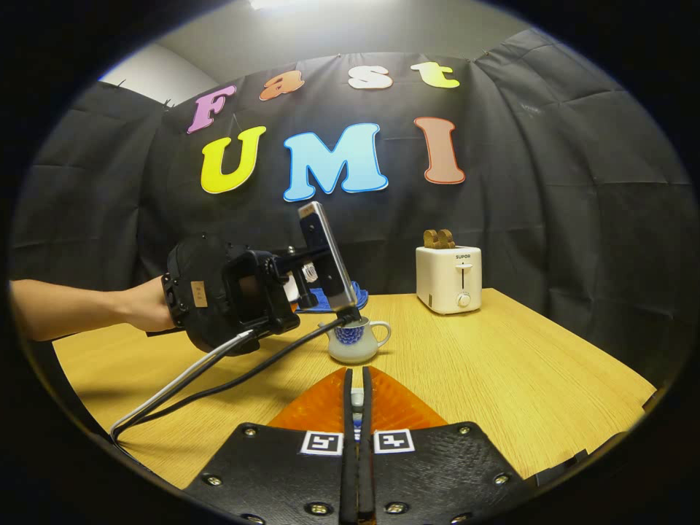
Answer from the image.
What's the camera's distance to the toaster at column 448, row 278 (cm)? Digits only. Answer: 47.3
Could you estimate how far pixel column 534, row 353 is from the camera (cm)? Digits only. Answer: 25.0
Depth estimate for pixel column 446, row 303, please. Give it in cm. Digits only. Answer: 47.9
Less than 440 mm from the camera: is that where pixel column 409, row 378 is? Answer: Yes
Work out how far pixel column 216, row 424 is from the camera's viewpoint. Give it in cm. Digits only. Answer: 16.7
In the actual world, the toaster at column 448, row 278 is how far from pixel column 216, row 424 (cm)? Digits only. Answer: 50.5
